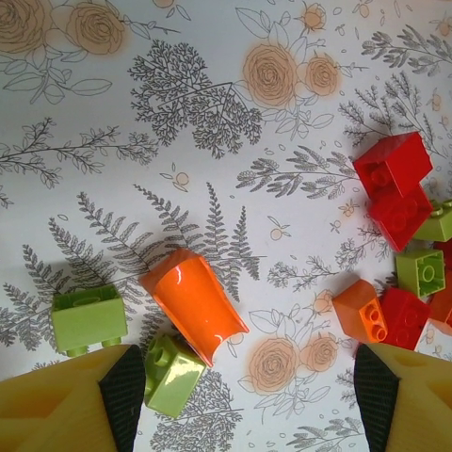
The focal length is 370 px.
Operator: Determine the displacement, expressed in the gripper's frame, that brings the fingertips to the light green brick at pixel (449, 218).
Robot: right by 15.5 cm, down by 4.3 cm, forward by 18.2 cm
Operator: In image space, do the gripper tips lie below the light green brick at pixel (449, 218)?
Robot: yes
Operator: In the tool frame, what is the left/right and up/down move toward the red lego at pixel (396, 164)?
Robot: right by 10.3 cm, up by 0.1 cm
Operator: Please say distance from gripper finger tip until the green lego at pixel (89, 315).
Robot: 10.5 cm
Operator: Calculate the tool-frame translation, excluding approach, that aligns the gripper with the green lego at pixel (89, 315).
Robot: left by 7.3 cm, down by 4.0 cm
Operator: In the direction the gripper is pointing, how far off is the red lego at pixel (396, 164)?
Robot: 17.4 cm
